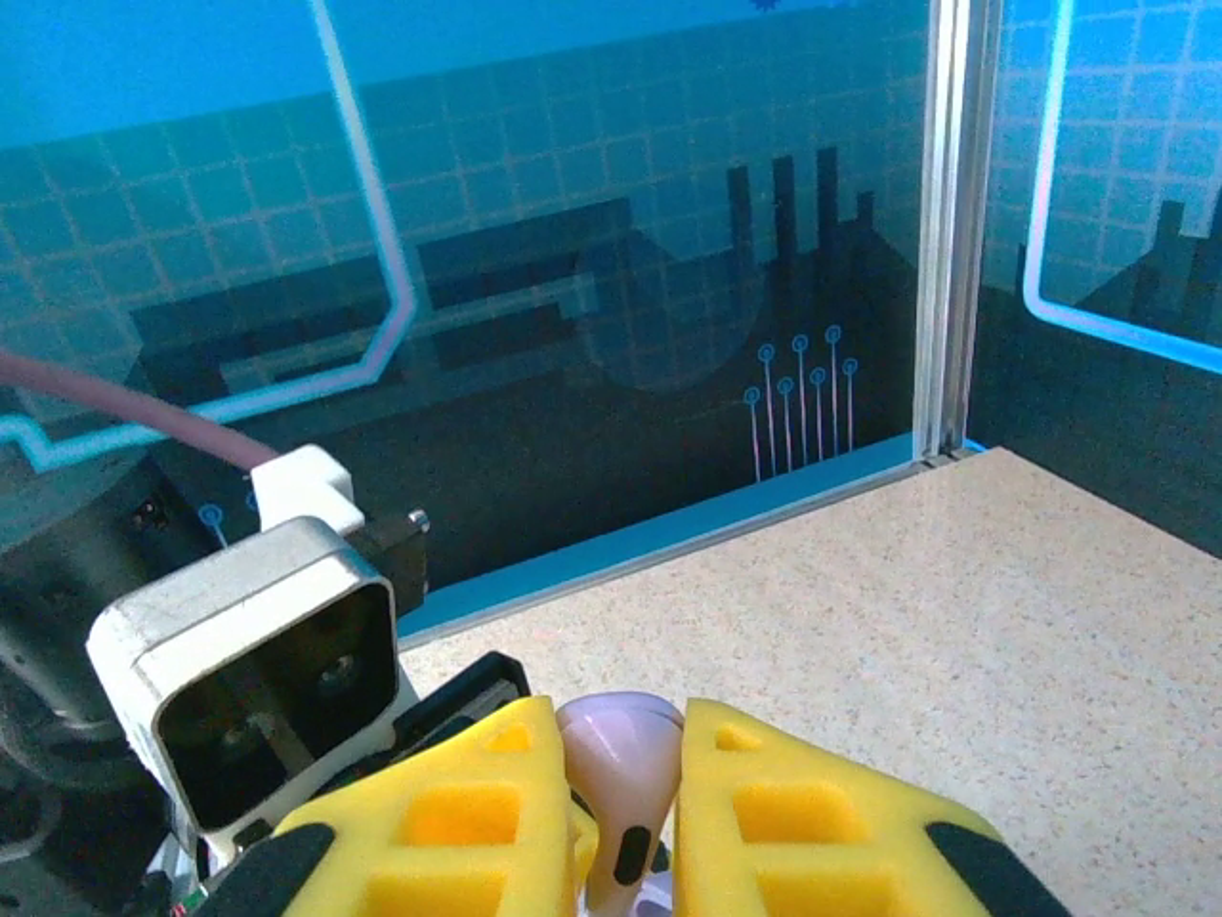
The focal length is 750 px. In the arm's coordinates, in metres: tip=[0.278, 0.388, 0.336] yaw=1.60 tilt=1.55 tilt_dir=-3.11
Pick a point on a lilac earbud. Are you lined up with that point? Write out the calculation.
Lilac earbud: pixel (619, 774)
Going straight down, the gripper lands at: (624, 744)
Offset right in the picture ≈ 0.001 m
Offset up in the picture ≈ -0.010 m
Picture right, in the arm's axes = (cos(yaw), sin(yaw)) = (cos(1.60), sin(1.60)) = (-0.029, 1.000)
Picture up, in the arm's axes = (-sin(yaw), cos(yaw)) = (-1.000, -0.029)
Move = offset right · picture right + offset up · picture up = 0.001 · (-0.029, 1.000) + (-0.010) · (-1.000, -0.029) = (0.010, 0.001) m
Target = tip + move = (0.278, 0.388) + (0.010, 0.001) = (0.288, 0.389) m
Distance to move = √(0.010² + 0.001²) = 0.010 m
Lined up (within 0.02 m)? 0.010 < 0.02, so yes
